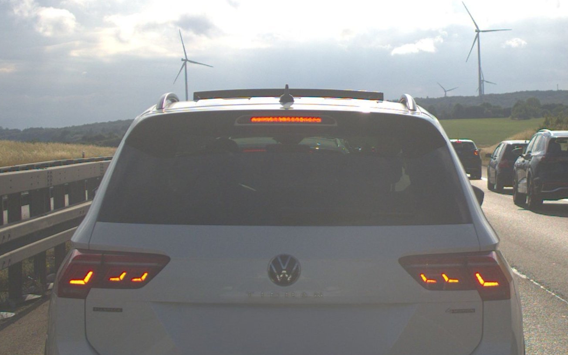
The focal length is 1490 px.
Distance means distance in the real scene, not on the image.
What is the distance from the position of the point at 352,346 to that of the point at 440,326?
1.05 feet

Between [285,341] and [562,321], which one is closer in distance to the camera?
[285,341]

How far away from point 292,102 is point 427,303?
178 cm

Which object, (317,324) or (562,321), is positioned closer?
(317,324)

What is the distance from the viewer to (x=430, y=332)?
5.09 metres

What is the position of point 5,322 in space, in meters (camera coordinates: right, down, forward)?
(-2.34, 1.21, 12.63)

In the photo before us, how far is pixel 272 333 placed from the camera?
5.16 m

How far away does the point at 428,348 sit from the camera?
506 cm

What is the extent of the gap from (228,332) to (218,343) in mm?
52

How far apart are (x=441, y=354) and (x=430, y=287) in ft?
0.76

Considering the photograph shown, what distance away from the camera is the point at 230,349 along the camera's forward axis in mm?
5143

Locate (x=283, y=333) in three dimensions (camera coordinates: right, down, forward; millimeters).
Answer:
(-2, 534, 5152)

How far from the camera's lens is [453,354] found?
5104 millimetres

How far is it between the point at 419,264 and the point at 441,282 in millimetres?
104

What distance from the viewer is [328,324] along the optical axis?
201 inches

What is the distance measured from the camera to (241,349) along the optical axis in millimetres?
5141

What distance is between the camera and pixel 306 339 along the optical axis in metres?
5.17

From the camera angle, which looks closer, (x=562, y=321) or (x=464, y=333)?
(x=464, y=333)

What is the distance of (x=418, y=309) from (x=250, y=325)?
1.89 ft

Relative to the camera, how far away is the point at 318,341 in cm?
511

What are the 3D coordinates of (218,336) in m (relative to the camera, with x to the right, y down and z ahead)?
(-0.22, 0.54, 5.08)
